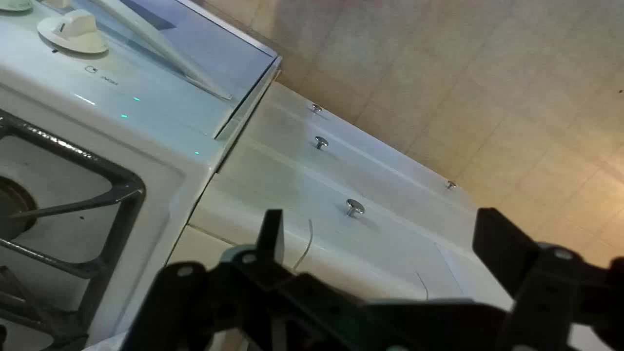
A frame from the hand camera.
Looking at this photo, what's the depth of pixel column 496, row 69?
Approximately 114 cm.
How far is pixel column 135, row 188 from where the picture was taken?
I'd estimate 34 cm.
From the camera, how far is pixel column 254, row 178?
About 43 cm.
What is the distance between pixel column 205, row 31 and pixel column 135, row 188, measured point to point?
44 cm or so.
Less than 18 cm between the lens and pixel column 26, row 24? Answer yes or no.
No.
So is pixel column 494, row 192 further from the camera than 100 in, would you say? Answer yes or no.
No.
